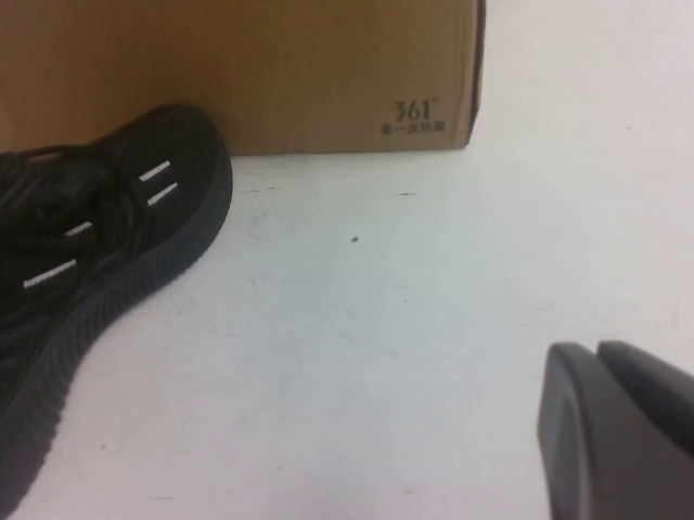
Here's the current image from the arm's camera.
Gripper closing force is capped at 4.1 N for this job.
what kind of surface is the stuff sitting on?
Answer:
It's a plain, pale, flat surface with a few scuffs and dark specks.
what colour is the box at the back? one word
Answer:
Brown
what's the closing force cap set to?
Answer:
4.1 N
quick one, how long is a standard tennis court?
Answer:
A standard tennis court is about 23.8 metres long.
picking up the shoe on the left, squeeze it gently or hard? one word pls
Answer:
Gently
What's the camera depth reading for the shoe at pixel (98, 271)? Roughly is fine.
Answer:
About 12 in
